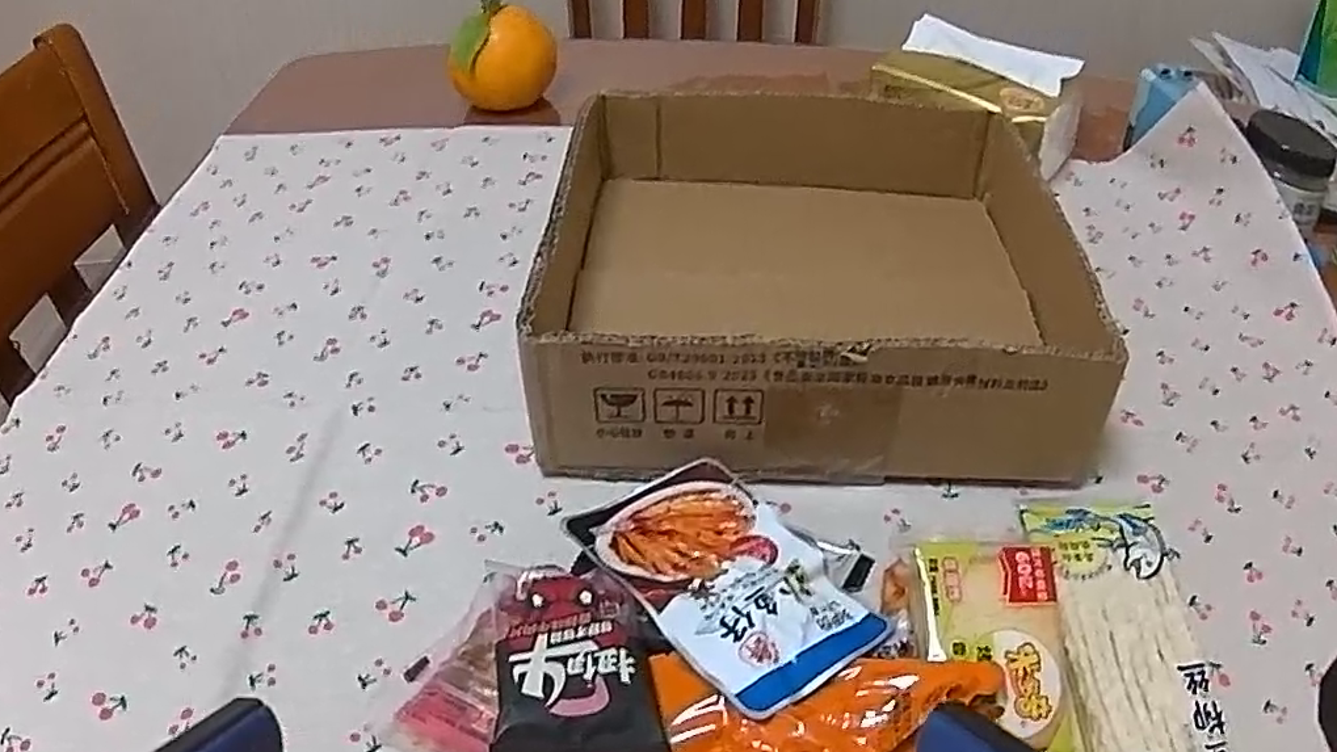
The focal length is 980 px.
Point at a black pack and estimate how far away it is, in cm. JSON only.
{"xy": [575, 693], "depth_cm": 31.4}
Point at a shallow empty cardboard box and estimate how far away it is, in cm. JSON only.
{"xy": [818, 398], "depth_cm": 38.4}
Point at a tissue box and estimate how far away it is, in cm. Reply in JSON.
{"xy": [988, 96], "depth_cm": 56.9}
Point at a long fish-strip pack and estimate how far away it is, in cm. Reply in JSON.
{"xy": [1139, 647], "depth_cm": 34.0}
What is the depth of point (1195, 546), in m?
0.383
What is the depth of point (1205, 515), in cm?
39.6
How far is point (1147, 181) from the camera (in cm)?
59.5
